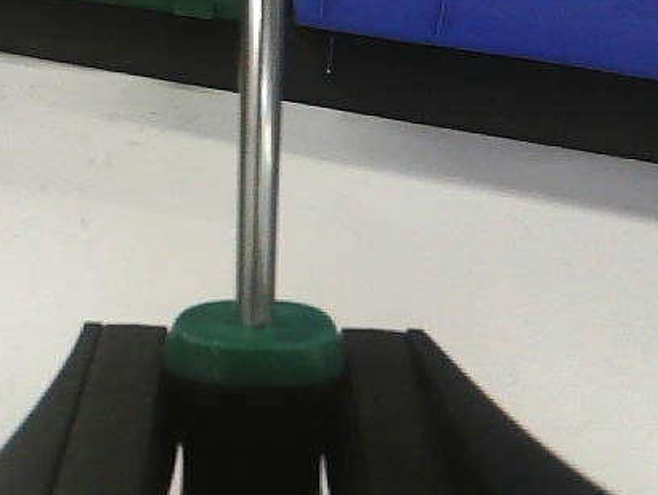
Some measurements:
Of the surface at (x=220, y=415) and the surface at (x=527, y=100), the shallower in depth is the surface at (x=220, y=415).
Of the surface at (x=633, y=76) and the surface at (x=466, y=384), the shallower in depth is the surface at (x=466, y=384).
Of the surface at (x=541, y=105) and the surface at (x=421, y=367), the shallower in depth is the surface at (x=421, y=367).
